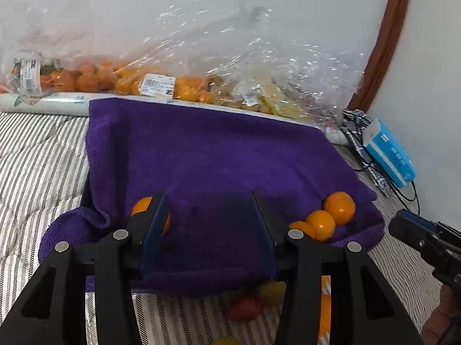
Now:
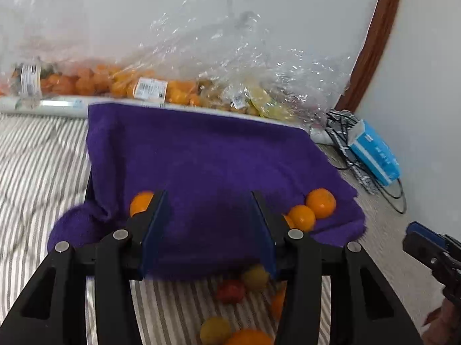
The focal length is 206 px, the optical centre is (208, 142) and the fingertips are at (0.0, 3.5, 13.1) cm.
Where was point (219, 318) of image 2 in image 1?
[230, 337]
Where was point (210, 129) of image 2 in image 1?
[219, 127]
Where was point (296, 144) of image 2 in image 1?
[310, 144]
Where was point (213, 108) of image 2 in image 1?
[224, 105]
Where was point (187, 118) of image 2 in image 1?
[195, 115]
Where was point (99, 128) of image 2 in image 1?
[100, 125]
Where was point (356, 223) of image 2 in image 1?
[375, 228]
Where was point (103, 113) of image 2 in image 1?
[105, 110]
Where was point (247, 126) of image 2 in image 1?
[259, 124]
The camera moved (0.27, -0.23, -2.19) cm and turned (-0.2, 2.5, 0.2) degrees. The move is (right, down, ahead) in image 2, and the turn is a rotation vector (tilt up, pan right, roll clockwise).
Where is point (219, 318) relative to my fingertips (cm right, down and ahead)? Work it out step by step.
In image 1: (230, 337)
Lens distortion: too large to triangulate
Depth ≈ 11.7 cm
Right of the camera ≈ 0.8 cm
Down from the camera ≈ 13.8 cm
Offset = (right, down, depth) - fingertips = (0.8, 13.8, 11.7) - (0.0, 3.5, 13.1) = (0.8, 10.3, -1.4) cm
Between the fingers? no
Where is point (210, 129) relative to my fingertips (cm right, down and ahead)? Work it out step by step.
In image 1: (219, 127)
Lens distortion: small
Corrected for the turn = (219, 127) rotated by (0.2, -2.5, -0.2) degrees = (210, 126)
Shift in y = 126 - 129 = -3 px, too small to triangulate
Depth ≈ 30.2 cm
Right of the camera = (x - centre x) * depth / focal length = (210 - 208) * 30.2 / 206 = 0.3 cm
Down from the camera = (y - centre y) * depth / focal length = (129 - 142) * 30.2 / 206 = -1.9 cm
Offset = (right, down, depth) - fingertips = (0.3, -1.9, 30.2) - (0.0, 3.5, 13.1) = (0.3, -5.4, 17.1) cm
Between the fingers? no
